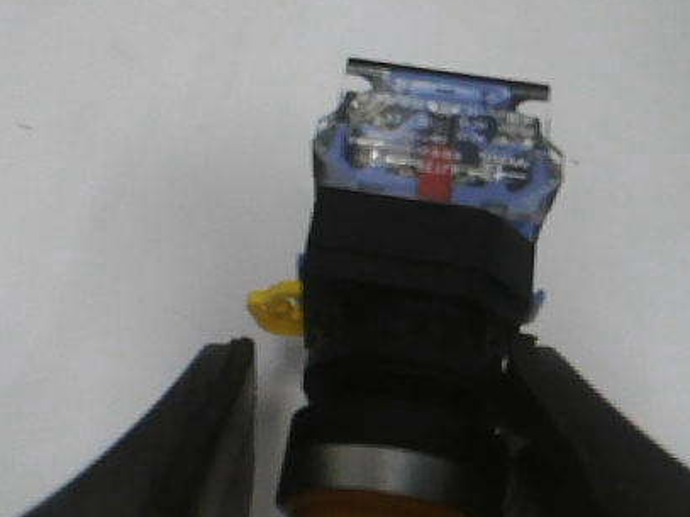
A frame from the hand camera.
(1) Which is farther from the spot the photo was taken from, the surface at 217,143 or the surface at 406,365?
A) the surface at 217,143 B) the surface at 406,365
Solution: A)
(2) How far is the surface at 662,4 from me, looking through this camera?
A) 0.484 meters B) 0.170 meters C) 0.287 meters
Solution: B)
(3) Is it more than 0.1 meters from the camera to the surface at 616,112?
A) No B) Yes
Solution: B)
(4) What distance is the surface at 626,77 from the camera at?
A) 0.232 meters B) 0.163 meters
Solution: B)
(5) What's the camera depth reading for the surface at 299,4?
A) 0.353 meters B) 0.169 meters
Solution: B)
(6) The surface at 322,78 — depth?
A) 1.532 meters B) 0.343 meters C) 0.162 meters D) 0.725 meters
Solution: C)
(7) How long would a straight line from the surface at 616,112 to the surface at 322,78 be?
A) 0.034 meters B) 0.058 meters
Solution: B)
